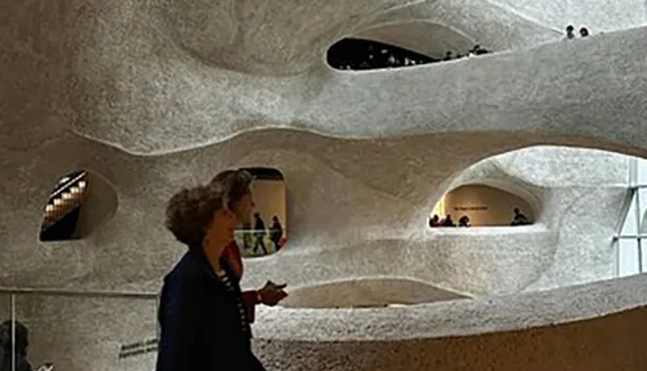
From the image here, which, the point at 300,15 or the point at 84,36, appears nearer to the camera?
the point at 84,36

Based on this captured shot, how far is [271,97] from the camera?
16.9 m

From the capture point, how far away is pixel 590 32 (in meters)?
23.4

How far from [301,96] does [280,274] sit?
347 centimetres

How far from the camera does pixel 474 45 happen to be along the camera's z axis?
71.7 ft

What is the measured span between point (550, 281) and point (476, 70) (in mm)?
8301

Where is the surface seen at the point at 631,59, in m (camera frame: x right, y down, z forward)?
(4.58, -1.89, 14.36)

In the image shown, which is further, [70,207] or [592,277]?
[592,277]

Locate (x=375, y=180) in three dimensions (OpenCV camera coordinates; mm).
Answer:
(1001, -106, 18446)

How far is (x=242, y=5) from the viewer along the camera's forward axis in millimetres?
15530

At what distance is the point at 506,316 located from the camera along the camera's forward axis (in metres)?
4.42

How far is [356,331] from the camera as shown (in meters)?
3.98

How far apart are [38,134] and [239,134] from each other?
4.03 meters

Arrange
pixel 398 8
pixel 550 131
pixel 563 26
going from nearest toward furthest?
1. pixel 550 131
2. pixel 398 8
3. pixel 563 26

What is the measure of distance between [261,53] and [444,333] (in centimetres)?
1296

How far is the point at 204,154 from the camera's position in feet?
50.6

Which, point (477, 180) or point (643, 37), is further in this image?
point (477, 180)

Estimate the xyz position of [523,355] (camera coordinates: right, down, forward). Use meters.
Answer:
(0.87, 0.75, 4.20)

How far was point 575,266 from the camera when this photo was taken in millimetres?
23180

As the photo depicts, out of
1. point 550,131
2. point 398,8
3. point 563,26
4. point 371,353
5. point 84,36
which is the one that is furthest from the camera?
point 563,26

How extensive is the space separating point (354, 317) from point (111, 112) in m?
10.1

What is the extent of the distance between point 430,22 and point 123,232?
28.0 feet

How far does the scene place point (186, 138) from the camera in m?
14.9
